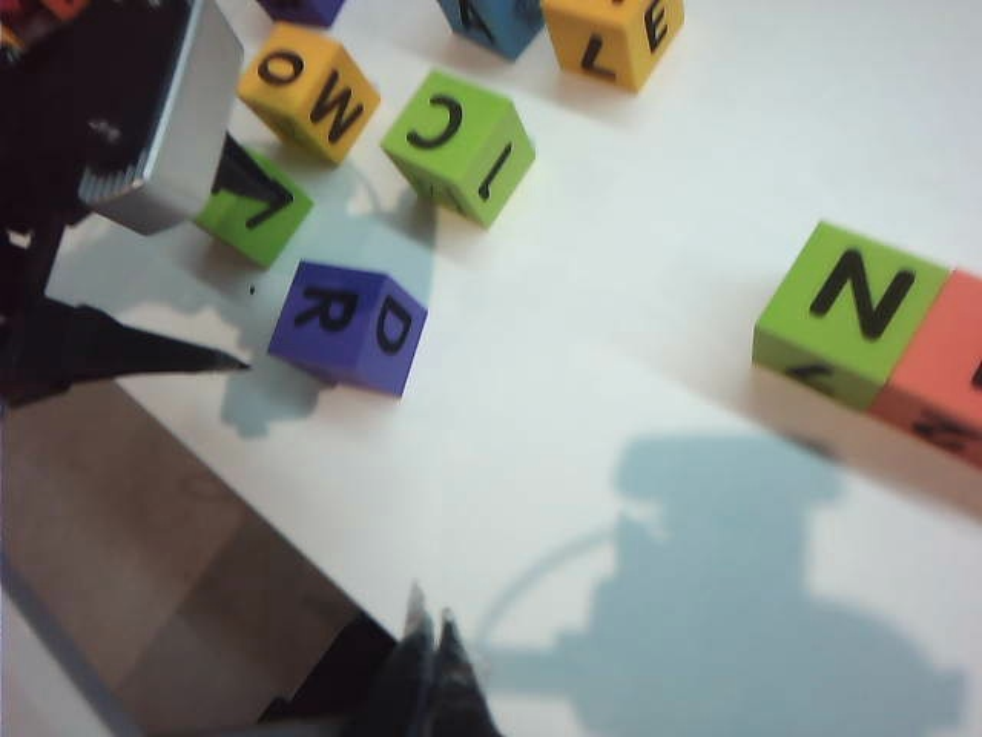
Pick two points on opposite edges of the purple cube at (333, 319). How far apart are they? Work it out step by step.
Physical span ≈ 6.8 cm
Opposite edges: (284, 304), (416, 346)
Span in the image = √((416 − 284)² + (346 − 304)²) = 139 px
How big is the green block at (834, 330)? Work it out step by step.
Physical span ≈ 6.1 cm
Opposite edges: (806, 382), (883, 244)
Span in the image = √((883 − 806)² + (382 − 244)²) = 158 px
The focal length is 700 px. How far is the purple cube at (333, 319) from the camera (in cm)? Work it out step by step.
Depth = focal length × physical span / span in the image = 700 × 6.8 / 139 = 34.2 cm
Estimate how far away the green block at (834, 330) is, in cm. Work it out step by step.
Depth = focal length × physical span / span in the image = 700 × 6.1 / 158 = 27.0 cm
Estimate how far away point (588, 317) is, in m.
0.345
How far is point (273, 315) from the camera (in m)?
0.404
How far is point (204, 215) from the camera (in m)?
0.373
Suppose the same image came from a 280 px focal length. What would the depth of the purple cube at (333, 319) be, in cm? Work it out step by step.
Depth = focal length × physical span / span in the image = 280 × 6.8 / 139 = 13.7 cm
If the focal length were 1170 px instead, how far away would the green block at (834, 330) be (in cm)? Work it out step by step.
Depth = focal length × physical span / span in the image = 1170 × 6.1 / 158 = 45.2 cm
